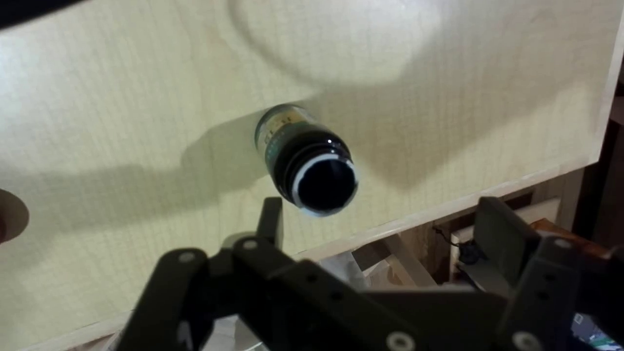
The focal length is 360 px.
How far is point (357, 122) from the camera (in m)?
0.27
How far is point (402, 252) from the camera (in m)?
0.64
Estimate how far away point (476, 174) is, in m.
0.33
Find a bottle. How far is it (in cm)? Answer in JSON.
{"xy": [302, 150], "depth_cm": 19.1}
